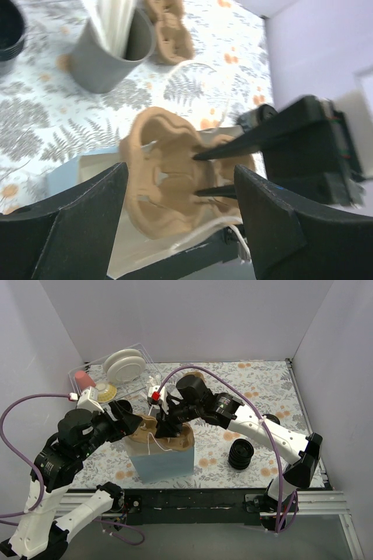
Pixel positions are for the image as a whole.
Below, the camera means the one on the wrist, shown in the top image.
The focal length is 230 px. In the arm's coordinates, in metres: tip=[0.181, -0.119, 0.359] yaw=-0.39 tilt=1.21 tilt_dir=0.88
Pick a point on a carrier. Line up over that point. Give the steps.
Carrier: at (166, 169)
Where the gripper would land: (62, 184)
Offset right in the image ≈ 0.046 m
Offset up in the image ≈ 0.010 m
Image right, in the arm's axes = (cos(yaw), sin(yaw)) = (cos(-0.39), sin(-0.39)) = (0.925, -0.380)
Image up, in the arm's axes = (-sin(yaw), cos(yaw)) = (0.380, 0.925)
Move = offset right * image right + offset up * image up = 0.046 * (0.925, -0.380) + 0.010 * (0.380, 0.925) = (0.046, -0.008) m
New position = tip + move = (0.181, -0.119) + (0.046, -0.008) = (0.227, -0.127) m
Length of the move = sqrt(0.046^2 + (-0.008)^2) = 0.047 m
Lined up before the move (within 0.02 m)? 0.047 >= 0.02, so no
